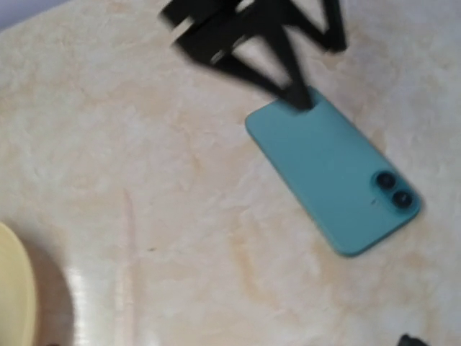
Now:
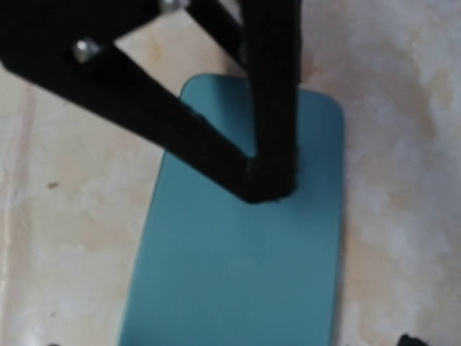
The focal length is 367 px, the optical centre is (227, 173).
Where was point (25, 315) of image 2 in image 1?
[147, 319]
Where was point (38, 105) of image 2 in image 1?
[135, 207]
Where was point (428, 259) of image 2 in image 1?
[374, 253]
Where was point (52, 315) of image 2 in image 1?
[162, 316]
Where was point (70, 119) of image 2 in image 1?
[155, 212]
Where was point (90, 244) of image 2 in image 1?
[178, 276]
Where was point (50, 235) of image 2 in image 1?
[155, 275]
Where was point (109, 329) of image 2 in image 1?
[194, 318]
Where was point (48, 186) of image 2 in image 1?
[150, 250]
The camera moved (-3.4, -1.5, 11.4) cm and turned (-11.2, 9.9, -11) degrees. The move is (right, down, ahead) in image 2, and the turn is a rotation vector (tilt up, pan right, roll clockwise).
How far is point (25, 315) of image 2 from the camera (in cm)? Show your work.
Match in image 1: (147, 319)
Lens distortion: too large to triangulate
Depth by eye ≈ 12.0 cm
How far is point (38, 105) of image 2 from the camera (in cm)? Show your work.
Match in image 1: (135, 207)
Lens distortion: too large to triangulate
Depth by eye ≈ 15.5 cm
